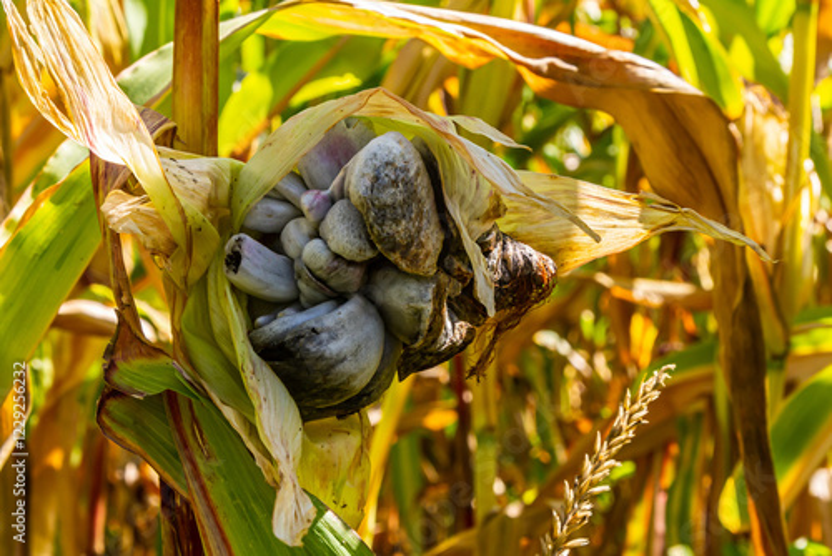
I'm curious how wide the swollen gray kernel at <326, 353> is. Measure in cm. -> 4.7 cm
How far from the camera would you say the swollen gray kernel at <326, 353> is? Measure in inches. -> 19.6 in
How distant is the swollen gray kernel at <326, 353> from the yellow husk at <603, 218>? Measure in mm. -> 193 mm
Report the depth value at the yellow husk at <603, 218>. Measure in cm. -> 62.5 cm
